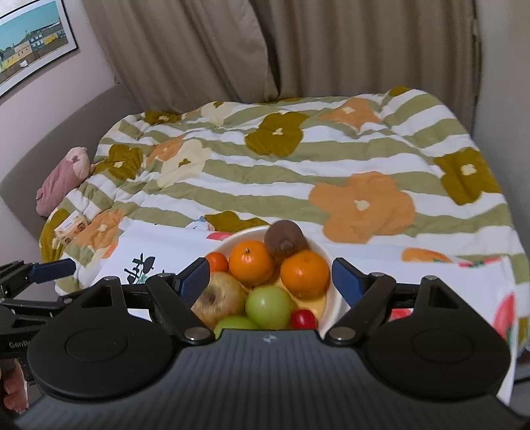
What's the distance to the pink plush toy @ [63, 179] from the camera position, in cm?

About 86.9 cm

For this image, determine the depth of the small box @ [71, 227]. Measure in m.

About 0.767 m

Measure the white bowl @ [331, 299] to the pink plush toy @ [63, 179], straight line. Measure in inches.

About 48.4 in

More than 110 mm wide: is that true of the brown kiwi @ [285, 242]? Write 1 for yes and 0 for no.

0

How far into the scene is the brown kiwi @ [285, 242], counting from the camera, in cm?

About 28.4 cm

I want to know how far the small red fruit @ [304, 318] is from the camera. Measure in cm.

About 24.8 cm

